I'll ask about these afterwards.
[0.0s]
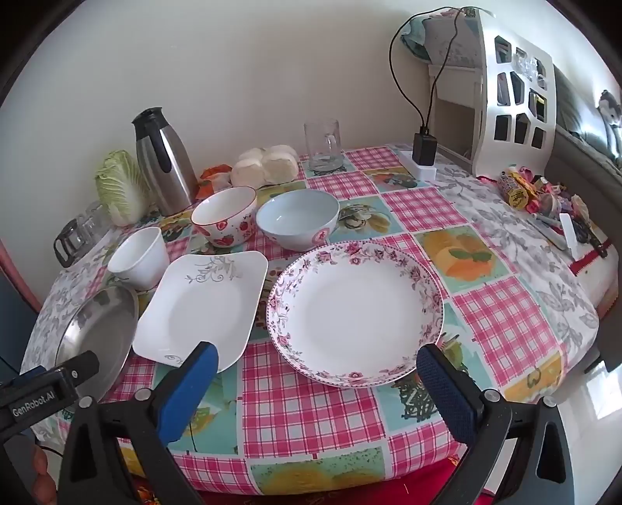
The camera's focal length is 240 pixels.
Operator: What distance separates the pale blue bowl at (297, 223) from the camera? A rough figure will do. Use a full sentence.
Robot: Measured from the camera, the pale blue bowl at (297, 223) is 337 mm away.
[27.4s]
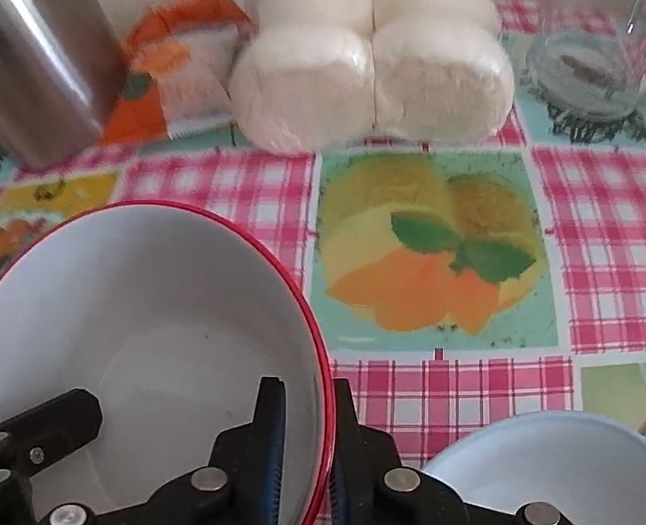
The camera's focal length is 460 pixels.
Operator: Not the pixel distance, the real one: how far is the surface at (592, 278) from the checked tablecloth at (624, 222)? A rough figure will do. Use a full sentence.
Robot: The 3D distance between the surface at (592, 278) and the checked tablecloth at (624, 222) comes to 43 mm.
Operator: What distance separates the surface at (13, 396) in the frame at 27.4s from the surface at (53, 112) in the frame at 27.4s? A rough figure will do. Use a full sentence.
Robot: The distance separating the surface at (13, 396) in the frame at 27.4s and the surface at (53, 112) in the frame at 27.4s is roughly 220 mm.
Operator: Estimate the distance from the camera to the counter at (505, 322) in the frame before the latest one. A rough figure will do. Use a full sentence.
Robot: The image puts the counter at (505, 322) in the frame before the latest one at a depth of 207 mm.
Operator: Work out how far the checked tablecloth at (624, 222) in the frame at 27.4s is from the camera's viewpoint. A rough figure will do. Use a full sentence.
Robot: The estimated depth of the checked tablecloth at (624, 222) in the frame at 27.4s from the camera is 202 mm.
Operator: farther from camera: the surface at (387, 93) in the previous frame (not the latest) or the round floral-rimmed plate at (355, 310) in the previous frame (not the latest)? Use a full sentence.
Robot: Of the surface at (387, 93) in the previous frame (not the latest) and the round floral-rimmed plate at (355, 310) in the previous frame (not the latest), the more remote from the camera is the surface at (387, 93) in the previous frame (not the latest).
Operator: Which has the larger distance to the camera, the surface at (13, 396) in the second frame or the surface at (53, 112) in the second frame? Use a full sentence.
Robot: Between the surface at (13, 396) in the second frame and the surface at (53, 112) in the second frame, the greater distance from the camera belongs to the surface at (53, 112) in the second frame.
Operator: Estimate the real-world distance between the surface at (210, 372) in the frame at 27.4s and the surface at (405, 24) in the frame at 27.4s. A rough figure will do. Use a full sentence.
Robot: In the real scene, the surface at (210, 372) in the frame at 27.4s and the surface at (405, 24) in the frame at 27.4s are separated by 178 mm, point to point.
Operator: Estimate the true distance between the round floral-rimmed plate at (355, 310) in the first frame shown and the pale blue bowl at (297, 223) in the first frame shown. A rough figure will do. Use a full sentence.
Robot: distance from the round floral-rimmed plate at (355, 310) in the first frame shown to the pale blue bowl at (297, 223) in the first frame shown is roughly 156 mm
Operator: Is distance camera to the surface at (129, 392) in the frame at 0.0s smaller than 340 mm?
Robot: Yes
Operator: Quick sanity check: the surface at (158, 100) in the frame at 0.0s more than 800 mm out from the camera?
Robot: No
